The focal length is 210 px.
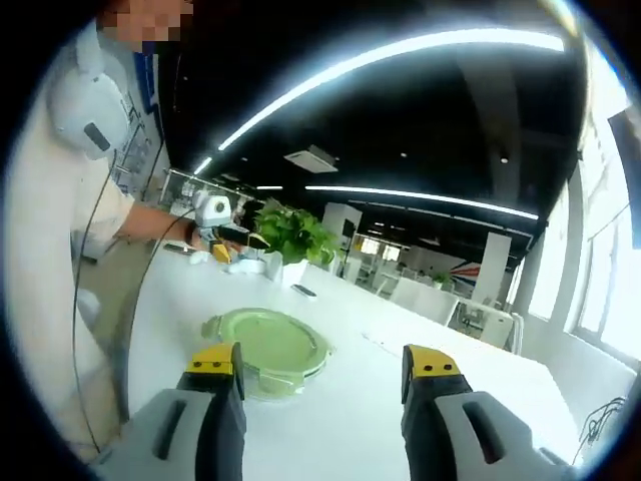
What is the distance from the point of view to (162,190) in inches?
193.05

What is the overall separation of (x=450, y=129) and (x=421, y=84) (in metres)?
0.739

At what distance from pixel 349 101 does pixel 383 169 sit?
1755mm

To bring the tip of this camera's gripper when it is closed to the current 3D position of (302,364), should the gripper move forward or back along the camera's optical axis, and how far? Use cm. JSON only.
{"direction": "forward", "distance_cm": 11.1}

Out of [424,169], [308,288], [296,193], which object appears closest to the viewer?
[308,288]

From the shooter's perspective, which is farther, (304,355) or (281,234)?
(281,234)

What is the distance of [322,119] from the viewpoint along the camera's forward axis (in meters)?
2.831

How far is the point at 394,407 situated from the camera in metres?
0.273

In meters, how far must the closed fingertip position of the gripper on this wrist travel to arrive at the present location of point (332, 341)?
0.404

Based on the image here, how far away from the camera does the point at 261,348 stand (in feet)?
0.817

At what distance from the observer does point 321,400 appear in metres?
0.262

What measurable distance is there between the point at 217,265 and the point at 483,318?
435.0cm

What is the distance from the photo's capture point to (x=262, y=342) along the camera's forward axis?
0.871ft

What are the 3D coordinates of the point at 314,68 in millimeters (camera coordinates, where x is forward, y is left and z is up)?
(1804, 177, 2072)

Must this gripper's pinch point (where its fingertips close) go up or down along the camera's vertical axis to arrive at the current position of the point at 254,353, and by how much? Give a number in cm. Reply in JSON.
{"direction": "down", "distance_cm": 7.7}

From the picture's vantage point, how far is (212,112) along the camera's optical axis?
10.270 ft

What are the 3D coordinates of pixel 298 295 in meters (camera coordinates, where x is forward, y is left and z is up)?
(0.795, 0.120, -0.182)

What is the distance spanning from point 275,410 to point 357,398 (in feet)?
0.467

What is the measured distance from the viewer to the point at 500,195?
8.810 ft

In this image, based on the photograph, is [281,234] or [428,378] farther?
[281,234]

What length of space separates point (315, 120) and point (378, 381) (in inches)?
134.12

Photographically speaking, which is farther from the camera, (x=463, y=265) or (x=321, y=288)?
(x=463, y=265)

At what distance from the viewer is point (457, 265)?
4696 millimetres

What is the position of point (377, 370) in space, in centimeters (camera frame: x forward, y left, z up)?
(39.7, -10.1, -26.5)

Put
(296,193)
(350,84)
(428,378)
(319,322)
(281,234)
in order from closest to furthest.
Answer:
(428,378) → (319,322) → (281,234) → (350,84) → (296,193)

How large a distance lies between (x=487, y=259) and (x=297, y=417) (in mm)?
5553

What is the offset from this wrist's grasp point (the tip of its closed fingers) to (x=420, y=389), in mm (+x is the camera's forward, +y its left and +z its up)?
(-63, -24, -1)
